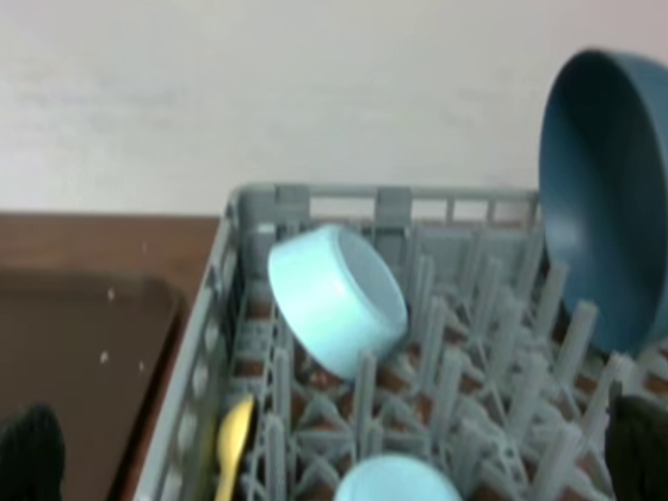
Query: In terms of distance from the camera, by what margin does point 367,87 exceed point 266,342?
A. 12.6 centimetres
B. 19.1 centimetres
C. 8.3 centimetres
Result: A. 12.6 centimetres
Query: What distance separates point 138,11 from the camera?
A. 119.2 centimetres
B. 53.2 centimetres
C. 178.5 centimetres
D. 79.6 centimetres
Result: B. 53.2 centimetres
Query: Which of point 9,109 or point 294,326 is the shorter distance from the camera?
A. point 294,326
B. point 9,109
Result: A. point 294,326
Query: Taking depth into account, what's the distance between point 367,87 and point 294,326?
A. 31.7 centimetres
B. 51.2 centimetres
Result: A. 31.7 centimetres
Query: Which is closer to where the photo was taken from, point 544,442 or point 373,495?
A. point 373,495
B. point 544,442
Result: A. point 373,495
